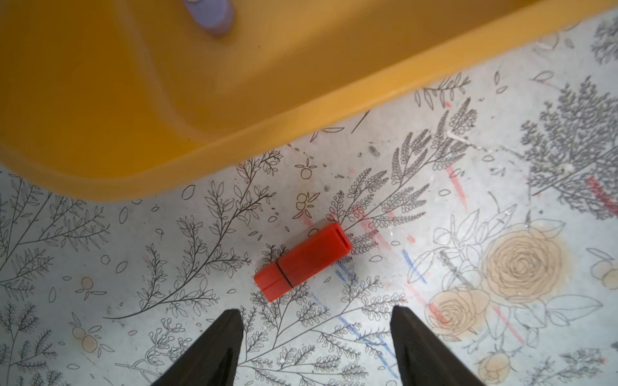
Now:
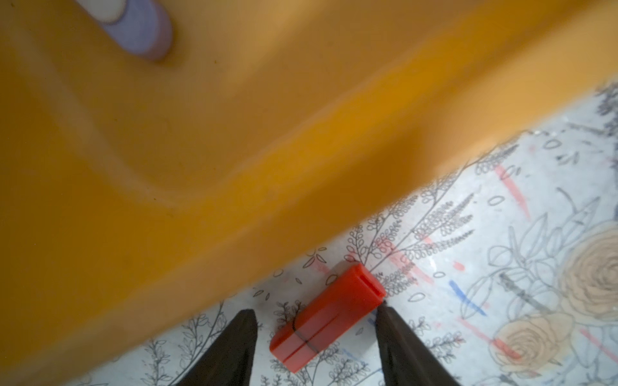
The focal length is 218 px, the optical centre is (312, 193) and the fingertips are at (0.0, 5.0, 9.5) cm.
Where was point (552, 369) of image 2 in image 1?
[470, 336]
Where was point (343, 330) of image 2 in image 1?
[314, 272]
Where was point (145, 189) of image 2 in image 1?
[183, 130]
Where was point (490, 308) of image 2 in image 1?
[429, 277]
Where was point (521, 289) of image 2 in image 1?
[454, 266]
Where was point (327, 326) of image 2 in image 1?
[303, 266]
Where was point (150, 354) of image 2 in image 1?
[150, 271]
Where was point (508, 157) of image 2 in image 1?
[456, 161]
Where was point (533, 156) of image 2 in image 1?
[474, 165]
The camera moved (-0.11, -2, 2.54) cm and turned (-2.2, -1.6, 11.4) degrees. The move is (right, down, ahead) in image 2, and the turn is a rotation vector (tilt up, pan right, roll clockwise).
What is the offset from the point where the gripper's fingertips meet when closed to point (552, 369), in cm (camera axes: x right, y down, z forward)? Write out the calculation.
Same point in image 1: (470, 336)
Lens distortion: small
Corrected for the turn = (470, 336) rotated by (2.2, 1.6, -11.4) degrees = (501, 293)
Parallax in y = 293 − 369 = -76 px
Pixels from centre = 293 − 193 = 100 px
Depth = (focal length × move down − pixels from centre × move ahead) ÷ parallax = (218 × (-2) − 100 × 2.54) ÷ (-76) = (-436 − 254) ÷ (-76) = -690 ÷ (-76) = 9.1 cm
Right of the camera ≈ 10.1 cm
Down from the camera ≈ 6.9 cm
Offset = (right, down, depth) − fingertips = (10.1, 6.9, 9.1) − (0.0, 5.0, 9.5) = (10.1, 1.9, -0.4) cm
Is that point where the fingertips would close? no
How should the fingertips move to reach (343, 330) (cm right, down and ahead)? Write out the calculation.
Same point in image 1: (314, 272)
Lens distortion: small
Corrected for the turn = (314, 272) rotated by (2.2, 1.6, -11.4) degrees = (335, 260)
Parallax in y = 260 − 330 = -70 px
Pixels from centre = 260 − 193 = 67 px
Depth = (focal length × move down − pixels from centre × move ahead) ÷ parallax = (218 × (-2) − 67 × 2.54) ÷ (-70) = (-436 − 170.18) ÷ (-70) = -606.18 ÷ (-70) = 8.7 cm
Right of the camera ≈ 1.2 cm
Down from the camera ≈ 5.1 cm
Offset = (right, down, depth) − fingertips = (1.2, 5.1, 8.7) − (0.0, 5.0, 9.5) = (1.2, 0.1, -0.8) cm
Is that point where the fingertips would close? yes
